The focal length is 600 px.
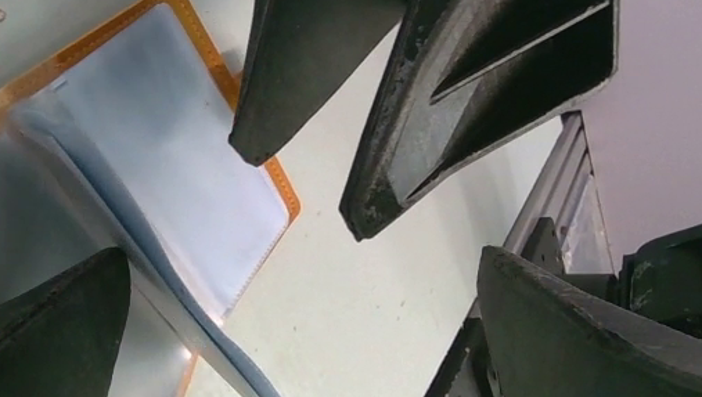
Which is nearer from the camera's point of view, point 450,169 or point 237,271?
point 450,169

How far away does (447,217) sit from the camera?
38.3cm

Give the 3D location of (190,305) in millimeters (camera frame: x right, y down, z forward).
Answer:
(-50, 33, 183)

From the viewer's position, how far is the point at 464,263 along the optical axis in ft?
1.308

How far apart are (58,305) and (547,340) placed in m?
0.088

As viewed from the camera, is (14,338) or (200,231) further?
(200,231)

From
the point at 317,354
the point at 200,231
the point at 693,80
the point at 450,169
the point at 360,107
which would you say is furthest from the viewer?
the point at 693,80

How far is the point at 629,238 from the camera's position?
2.454ft

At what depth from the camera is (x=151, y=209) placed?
0.589 ft

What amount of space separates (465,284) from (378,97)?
0.924 ft

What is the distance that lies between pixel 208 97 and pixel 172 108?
18 millimetres

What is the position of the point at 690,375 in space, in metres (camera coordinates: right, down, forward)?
(0.040, 0.021, 0.073)

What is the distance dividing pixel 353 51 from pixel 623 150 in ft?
1.946

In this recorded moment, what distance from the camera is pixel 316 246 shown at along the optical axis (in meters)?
0.266

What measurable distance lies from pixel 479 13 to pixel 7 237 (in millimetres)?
133

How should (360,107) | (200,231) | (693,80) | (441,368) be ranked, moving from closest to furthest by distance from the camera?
1. (200,231)
2. (360,107)
3. (441,368)
4. (693,80)

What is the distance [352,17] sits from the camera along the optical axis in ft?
0.600

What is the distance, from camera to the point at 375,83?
32.3 centimetres

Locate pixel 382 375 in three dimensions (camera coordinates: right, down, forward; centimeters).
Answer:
(1.5, 8.9, 30.2)

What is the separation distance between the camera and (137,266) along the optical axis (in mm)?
175

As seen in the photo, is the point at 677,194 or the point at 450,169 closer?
the point at 450,169

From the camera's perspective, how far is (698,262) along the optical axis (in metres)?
0.383

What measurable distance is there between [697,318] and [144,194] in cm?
33.6
